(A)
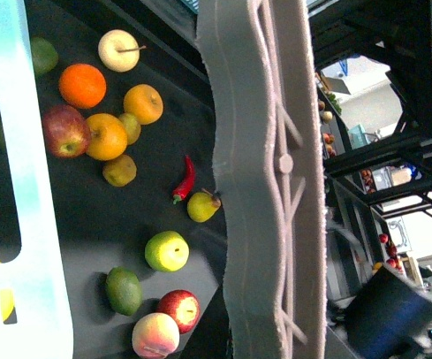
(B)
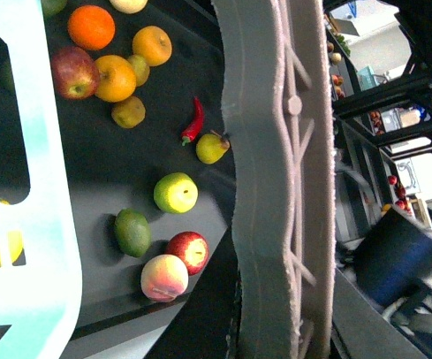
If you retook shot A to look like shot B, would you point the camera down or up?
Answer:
Down
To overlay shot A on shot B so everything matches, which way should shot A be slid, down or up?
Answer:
Up
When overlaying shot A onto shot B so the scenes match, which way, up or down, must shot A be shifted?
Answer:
Up
